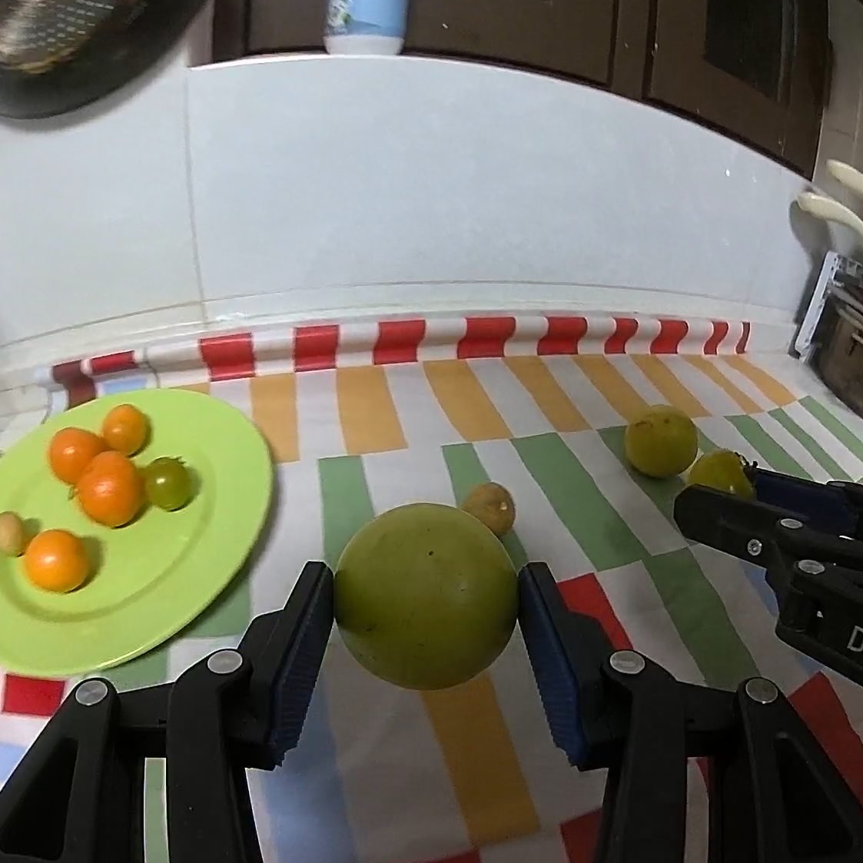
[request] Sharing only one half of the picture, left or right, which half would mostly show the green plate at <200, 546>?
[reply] Left.
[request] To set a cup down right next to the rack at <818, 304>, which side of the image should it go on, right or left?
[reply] Right.
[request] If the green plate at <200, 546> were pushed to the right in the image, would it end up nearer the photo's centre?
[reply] Yes.
